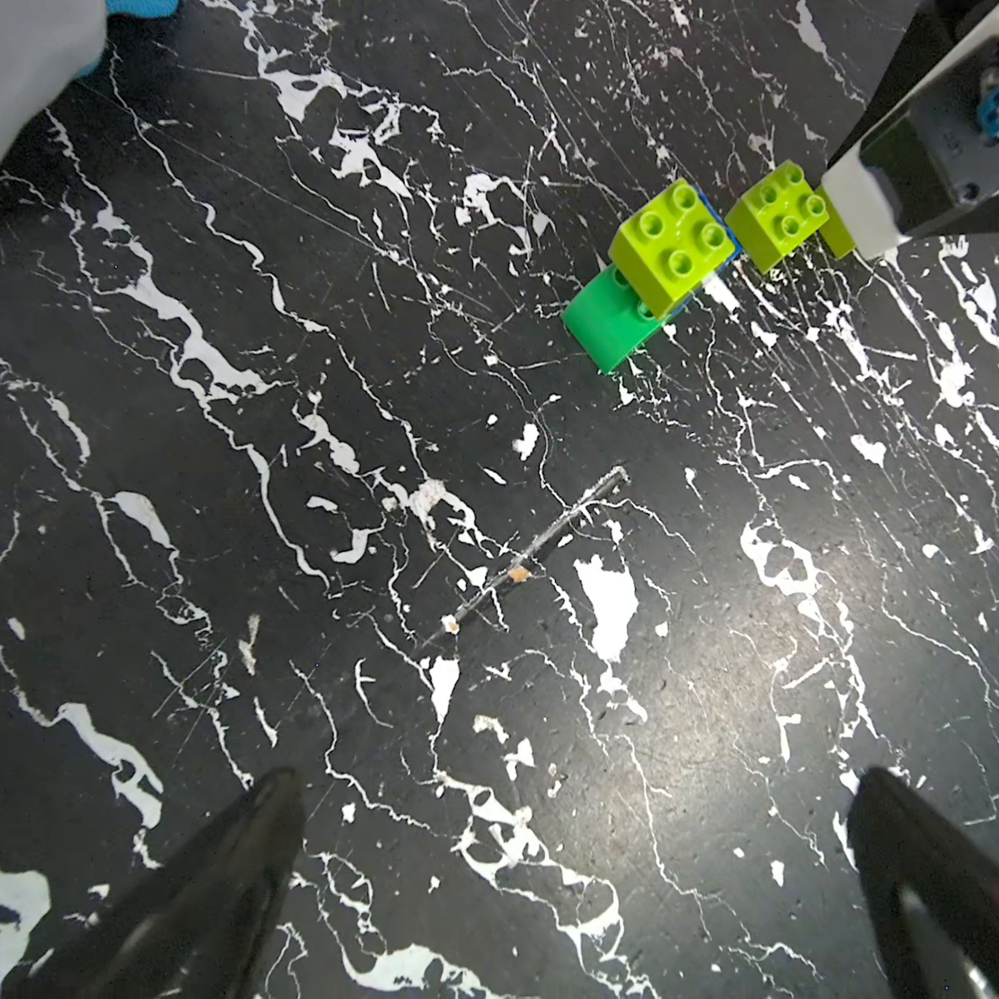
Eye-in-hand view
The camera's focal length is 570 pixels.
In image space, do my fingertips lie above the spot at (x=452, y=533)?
no
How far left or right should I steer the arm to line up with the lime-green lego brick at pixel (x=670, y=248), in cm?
3 centimeters to the right
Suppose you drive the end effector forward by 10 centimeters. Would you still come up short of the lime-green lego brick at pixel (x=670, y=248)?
yes
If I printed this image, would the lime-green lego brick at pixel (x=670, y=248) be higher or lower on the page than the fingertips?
higher
